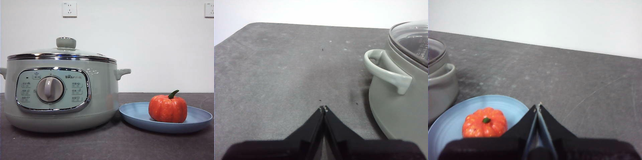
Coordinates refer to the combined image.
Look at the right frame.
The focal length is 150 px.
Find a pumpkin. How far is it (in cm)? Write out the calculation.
Pixel: (485, 126)
Opposite edges: (464, 122), (506, 121)
Span in the image = sqrt((506 - 464)^2 + (122 - 121)^2) = 42 px
True span ≈ 7.3 cm
Depth = focal length * true span / span in the image = 150 * 7.3 / 42 = 26.1 cm
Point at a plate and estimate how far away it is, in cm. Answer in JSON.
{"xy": [448, 123], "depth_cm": 32.2}
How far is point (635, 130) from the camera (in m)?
0.340
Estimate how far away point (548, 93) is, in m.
0.442
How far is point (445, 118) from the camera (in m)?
0.321
